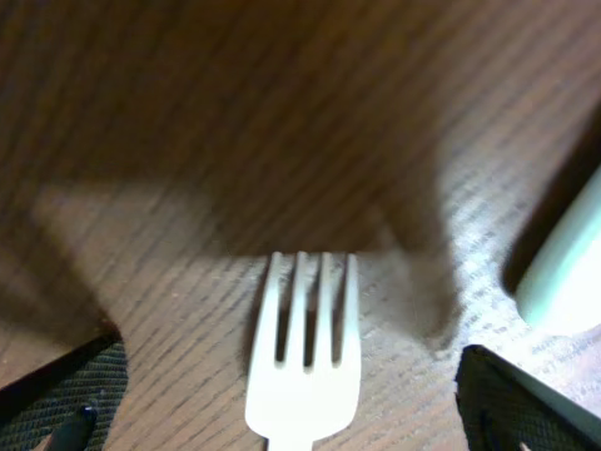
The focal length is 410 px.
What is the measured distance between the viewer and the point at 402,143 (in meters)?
0.074

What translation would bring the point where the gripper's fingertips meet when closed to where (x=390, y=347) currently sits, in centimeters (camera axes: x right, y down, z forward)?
(2.5, -0.4, 0.7)

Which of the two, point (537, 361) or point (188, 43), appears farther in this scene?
point (537, 361)

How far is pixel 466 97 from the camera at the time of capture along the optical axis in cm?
7.1

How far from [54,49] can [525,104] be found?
0.079m

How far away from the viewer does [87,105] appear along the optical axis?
6.7cm

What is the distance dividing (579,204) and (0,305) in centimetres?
12.2

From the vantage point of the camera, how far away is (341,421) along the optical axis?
99 millimetres

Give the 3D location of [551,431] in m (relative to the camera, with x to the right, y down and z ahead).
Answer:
(0.038, 0.031, 0.062)

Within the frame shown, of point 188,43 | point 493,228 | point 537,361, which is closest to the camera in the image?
point 188,43

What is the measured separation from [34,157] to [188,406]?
7.4 cm

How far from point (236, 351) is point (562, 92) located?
86 mm

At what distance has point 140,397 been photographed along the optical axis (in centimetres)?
10.6

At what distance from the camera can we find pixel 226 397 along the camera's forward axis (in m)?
0.108

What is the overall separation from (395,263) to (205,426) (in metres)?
0.072

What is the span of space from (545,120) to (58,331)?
0.111 m

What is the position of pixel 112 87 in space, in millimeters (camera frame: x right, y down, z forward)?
(-31, -23, 66)

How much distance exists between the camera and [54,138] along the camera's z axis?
6.9cm

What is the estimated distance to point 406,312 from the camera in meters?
0.096

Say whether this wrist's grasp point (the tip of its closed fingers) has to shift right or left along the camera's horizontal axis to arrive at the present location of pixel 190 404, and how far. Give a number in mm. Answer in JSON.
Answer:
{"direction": "left", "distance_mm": 26}

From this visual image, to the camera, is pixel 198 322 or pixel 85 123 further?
pixel 198 322

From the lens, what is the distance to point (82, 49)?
62 mm

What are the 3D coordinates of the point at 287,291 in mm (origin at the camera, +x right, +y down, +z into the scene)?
(-3, 14, 89)

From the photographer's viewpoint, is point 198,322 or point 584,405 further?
point 584,405

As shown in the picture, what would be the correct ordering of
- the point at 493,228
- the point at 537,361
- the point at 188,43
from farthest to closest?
the point at 537,361, the point at 493,228, the point at 188,43

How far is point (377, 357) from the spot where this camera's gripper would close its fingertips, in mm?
24

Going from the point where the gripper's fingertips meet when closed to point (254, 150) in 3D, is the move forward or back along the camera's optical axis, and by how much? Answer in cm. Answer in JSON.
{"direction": "back", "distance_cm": 2.2}
